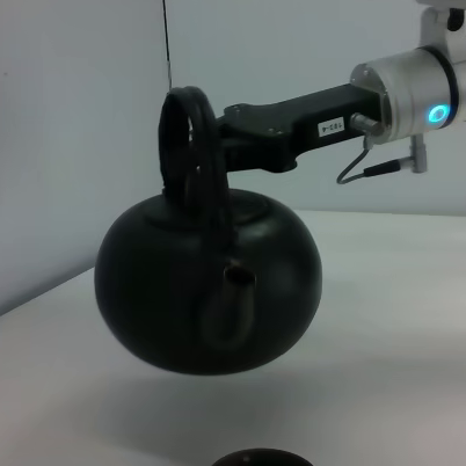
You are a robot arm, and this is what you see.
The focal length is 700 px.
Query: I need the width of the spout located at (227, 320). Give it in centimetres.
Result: around 2.5 centimetres
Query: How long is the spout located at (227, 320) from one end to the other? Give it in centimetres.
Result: around 4.4 centimetres
